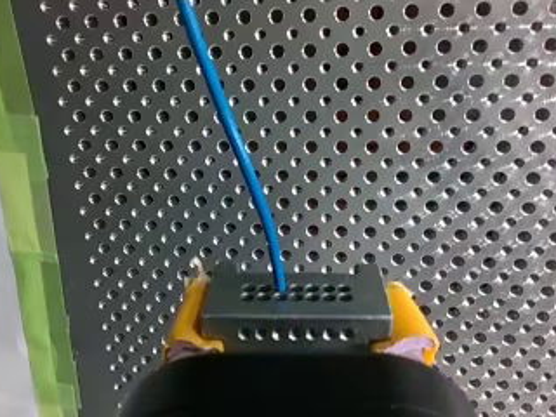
Camera distance of point column 237, row 198 (centimetres)?
37 centimetres

Point column 169, row 268 is how far from the camera (centimetres)?
40 centimetres

What's the spatial distance between point column 443, row 145 and point column 169, row 268 (centimetres)?
22 centimetres

Point column 132, row 73 from point column 155, row 337, distance (centimetres)?
21 centimetres

Point column 155, row 337 and point column 132, row 73: which is further from the camera?
Point column 155, row 337

